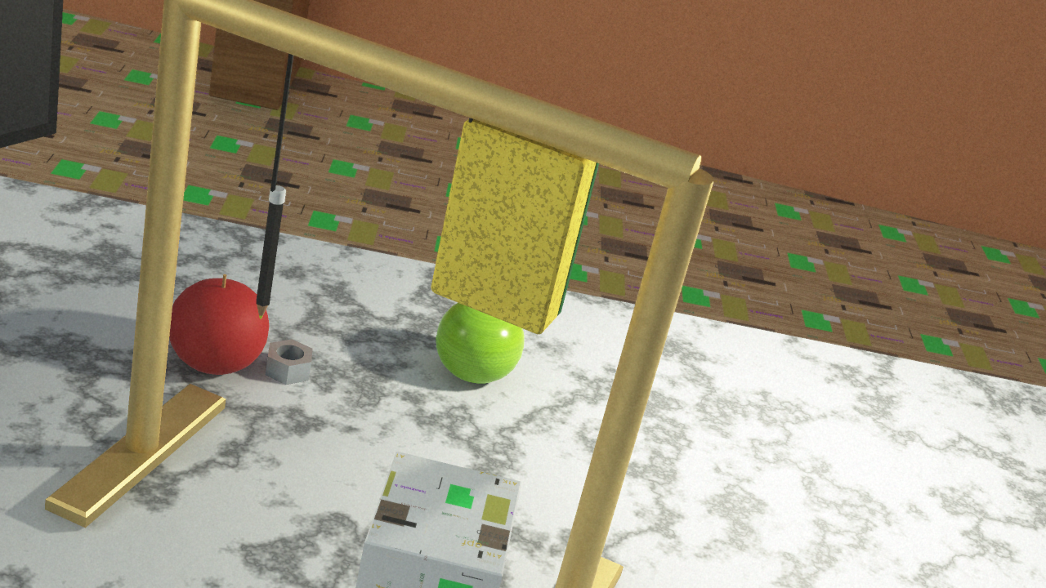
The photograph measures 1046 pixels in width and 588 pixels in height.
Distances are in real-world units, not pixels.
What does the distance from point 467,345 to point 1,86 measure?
1.281 feet

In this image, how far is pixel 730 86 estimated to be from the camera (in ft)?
11.489

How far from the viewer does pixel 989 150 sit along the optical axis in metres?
3.494

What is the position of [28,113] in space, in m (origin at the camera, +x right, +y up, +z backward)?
(-0.373, 0.136, -1.101)

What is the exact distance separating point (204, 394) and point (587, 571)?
324 mm

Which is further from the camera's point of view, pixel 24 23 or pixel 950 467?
pixel 950 467

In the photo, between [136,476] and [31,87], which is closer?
[136,476]

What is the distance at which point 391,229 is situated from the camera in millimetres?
2981

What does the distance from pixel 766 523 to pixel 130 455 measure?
0.447 m

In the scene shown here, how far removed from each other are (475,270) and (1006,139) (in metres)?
2.933

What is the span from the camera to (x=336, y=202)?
119.57 inches

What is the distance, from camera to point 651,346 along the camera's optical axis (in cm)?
78.3

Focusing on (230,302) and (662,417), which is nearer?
(230,302)

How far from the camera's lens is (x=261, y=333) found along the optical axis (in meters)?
1.052

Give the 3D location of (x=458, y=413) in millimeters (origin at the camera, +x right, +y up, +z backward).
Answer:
(-48, -90, -1091)

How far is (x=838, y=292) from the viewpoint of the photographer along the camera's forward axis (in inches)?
124.11

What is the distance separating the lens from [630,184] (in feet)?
11.210
